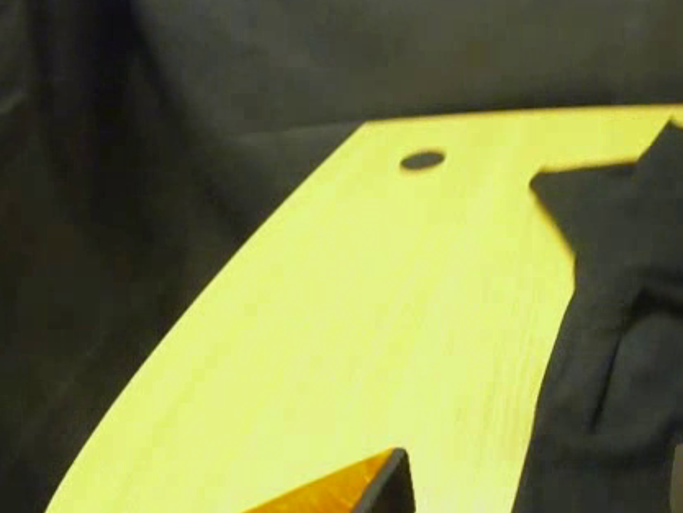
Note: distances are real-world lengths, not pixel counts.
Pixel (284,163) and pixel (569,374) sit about 0.772 m from each other.
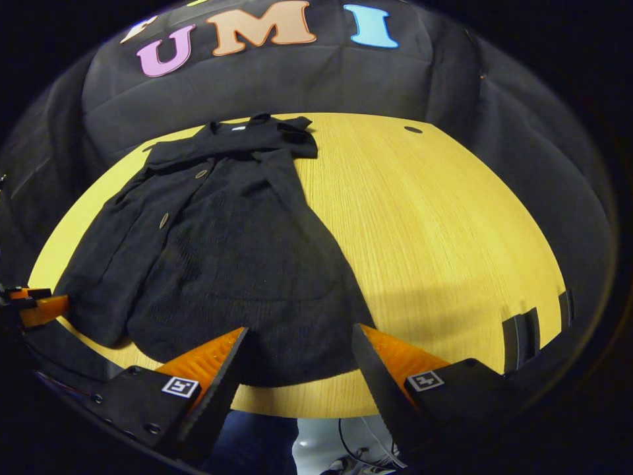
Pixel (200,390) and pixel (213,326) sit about 0.078 m from each other.
